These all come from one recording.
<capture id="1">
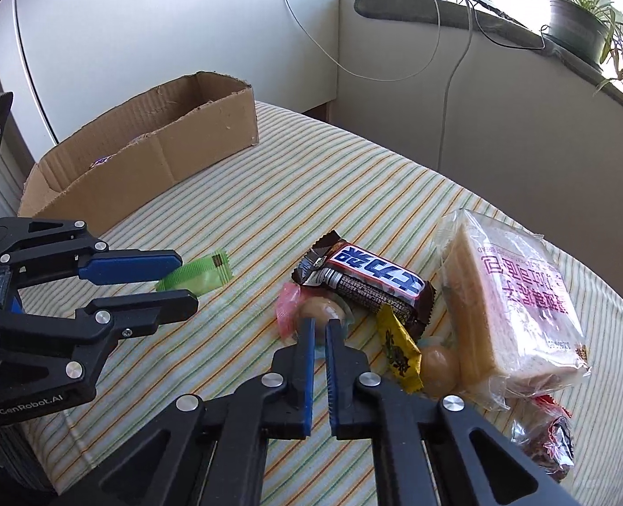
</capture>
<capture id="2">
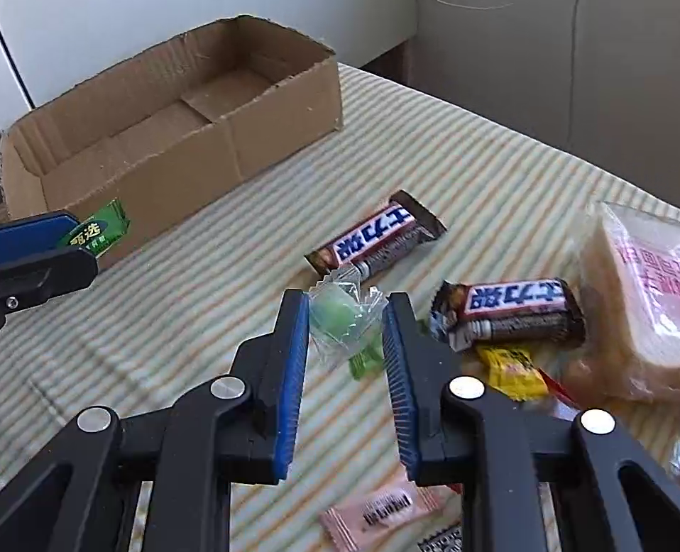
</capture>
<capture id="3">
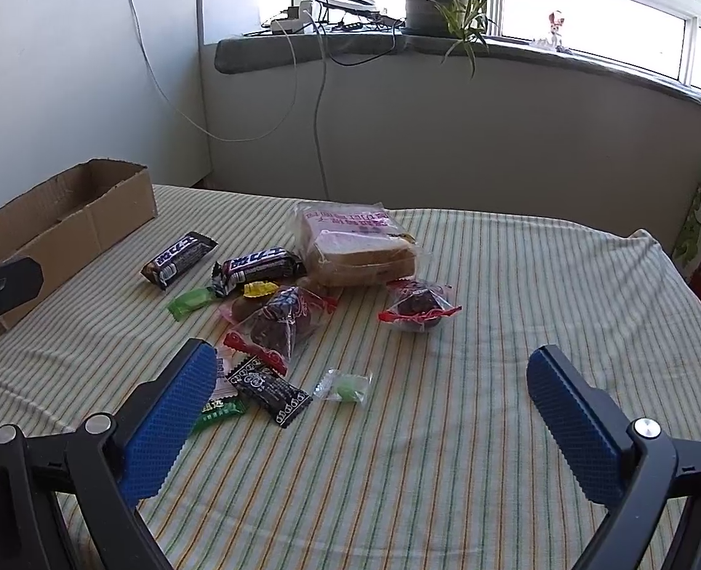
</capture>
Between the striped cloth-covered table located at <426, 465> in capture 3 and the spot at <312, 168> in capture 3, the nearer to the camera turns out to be the striped cloth-covered table located at <426, 465> in capture 3.
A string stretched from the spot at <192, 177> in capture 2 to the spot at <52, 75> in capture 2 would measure 21.8 cm.
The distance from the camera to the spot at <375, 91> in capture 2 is 35.9 cm.
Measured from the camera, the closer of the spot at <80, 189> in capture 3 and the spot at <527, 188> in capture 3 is the spot at <80, 189> in capture 3.
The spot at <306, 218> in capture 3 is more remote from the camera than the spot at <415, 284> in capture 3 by 5.9 cm.
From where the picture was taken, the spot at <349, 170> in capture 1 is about 23.0 cm away.
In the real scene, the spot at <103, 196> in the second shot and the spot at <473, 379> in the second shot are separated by 22.5 cm, point to point.
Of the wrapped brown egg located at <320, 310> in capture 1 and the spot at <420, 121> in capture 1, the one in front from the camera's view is the wrapped brown egg located at <320, 310> in capture 1.
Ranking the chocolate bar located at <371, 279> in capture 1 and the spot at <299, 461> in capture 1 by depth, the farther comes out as the chocolate bar located at <371, 279> in capture 1.
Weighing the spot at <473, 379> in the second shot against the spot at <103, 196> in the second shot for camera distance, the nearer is the spot at <473, 379> in the second shot.
